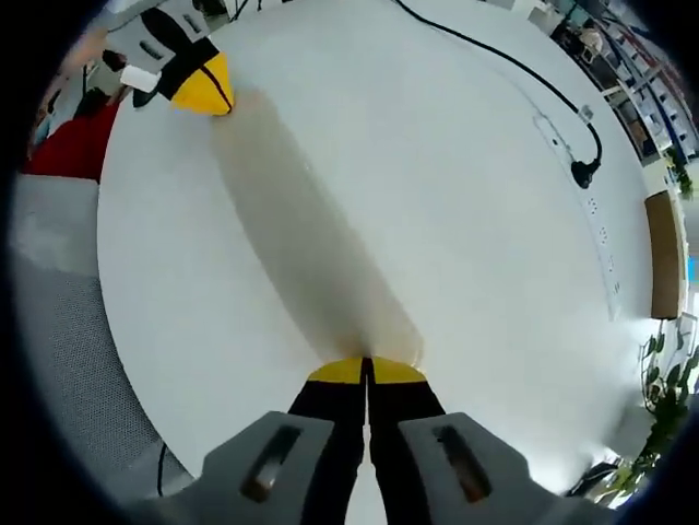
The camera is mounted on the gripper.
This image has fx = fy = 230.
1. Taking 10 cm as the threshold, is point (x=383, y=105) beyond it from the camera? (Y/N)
Y
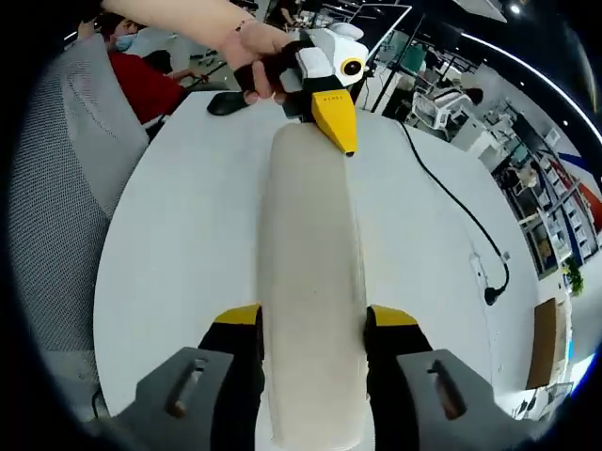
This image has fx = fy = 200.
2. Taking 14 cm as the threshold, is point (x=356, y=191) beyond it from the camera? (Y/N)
Y
